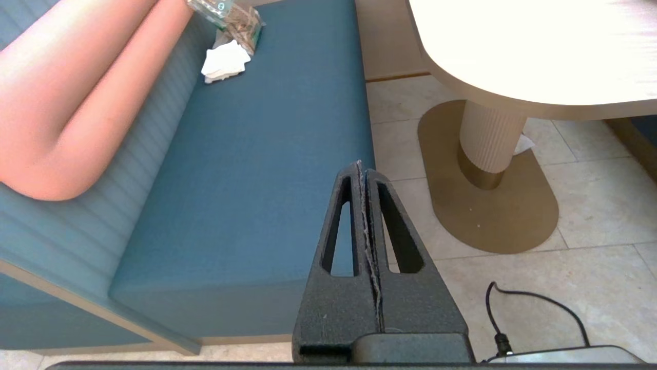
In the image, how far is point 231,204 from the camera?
2.250ft

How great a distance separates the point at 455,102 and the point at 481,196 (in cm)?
50.2

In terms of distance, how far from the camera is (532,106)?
0.34 metres

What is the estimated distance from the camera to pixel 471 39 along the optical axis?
41.9 cm

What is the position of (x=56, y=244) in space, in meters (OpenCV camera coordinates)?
(-0.425, 0.086, 0.516)

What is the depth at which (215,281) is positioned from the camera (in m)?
0.58

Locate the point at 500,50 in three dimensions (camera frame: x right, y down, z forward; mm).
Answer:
(203, -164, 396)

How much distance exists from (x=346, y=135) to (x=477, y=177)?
2.003 ft

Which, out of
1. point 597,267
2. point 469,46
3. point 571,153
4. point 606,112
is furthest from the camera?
point 571,153

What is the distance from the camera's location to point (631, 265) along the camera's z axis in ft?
3.11

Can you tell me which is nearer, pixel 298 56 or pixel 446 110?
pixel 298 56

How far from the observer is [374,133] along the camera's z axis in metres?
1.42

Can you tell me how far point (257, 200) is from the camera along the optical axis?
681 millimetres

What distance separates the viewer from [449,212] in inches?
44.11

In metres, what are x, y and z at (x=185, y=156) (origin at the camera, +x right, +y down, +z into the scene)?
(-0.348, -0.077, 0.806)

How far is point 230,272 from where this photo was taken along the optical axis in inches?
23.06

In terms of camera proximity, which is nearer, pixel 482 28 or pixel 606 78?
pixel 606 78

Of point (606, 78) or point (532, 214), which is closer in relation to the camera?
point (606, 78)

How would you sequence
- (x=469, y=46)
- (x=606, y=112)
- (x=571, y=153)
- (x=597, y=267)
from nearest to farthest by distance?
(x=606, y=112) → (x=469, y=46) → (x=597, y=267) → (x=571, y=153)

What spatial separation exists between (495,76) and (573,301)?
2.768 ft

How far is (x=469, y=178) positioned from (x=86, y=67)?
1.11 metres

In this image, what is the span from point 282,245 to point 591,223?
3.283 feet

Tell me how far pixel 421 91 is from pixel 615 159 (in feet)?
2.53
